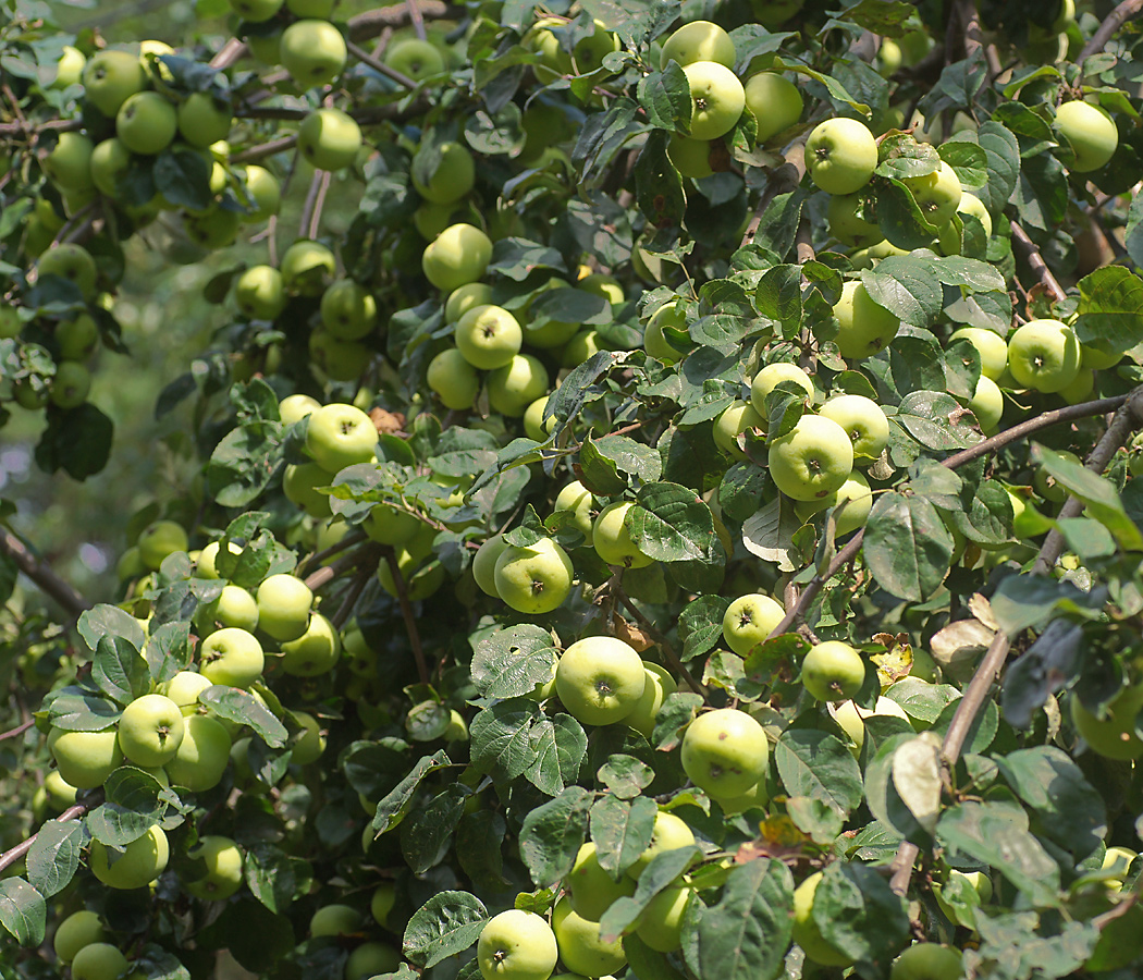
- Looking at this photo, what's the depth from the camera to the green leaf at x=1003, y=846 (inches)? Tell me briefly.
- Looks like 37.4 inches.
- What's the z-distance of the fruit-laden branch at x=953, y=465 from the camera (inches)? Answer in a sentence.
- It's 45.6 inches away.
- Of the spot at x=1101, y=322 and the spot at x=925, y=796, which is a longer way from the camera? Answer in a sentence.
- The spot at x=1101, y=322 lies farther out.
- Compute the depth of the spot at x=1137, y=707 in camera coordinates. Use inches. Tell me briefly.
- Looks like 39.2 inches.
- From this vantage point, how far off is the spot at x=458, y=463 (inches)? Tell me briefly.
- About 59.9 inches.
